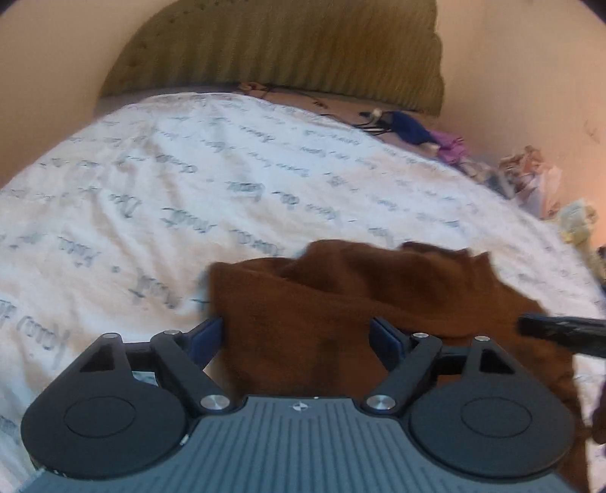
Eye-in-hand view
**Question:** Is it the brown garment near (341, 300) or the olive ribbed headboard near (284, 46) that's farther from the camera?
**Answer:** the olive ribbed headboard

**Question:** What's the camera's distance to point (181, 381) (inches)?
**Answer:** 2.6 inches

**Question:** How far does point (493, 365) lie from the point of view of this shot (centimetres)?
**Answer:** 7.5 centimetres

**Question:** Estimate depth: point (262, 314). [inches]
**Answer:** 6.4 inches

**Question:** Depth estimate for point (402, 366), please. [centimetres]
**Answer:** 7.6 centimetres

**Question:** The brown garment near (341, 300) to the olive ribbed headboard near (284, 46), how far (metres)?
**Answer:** 0.904 metres

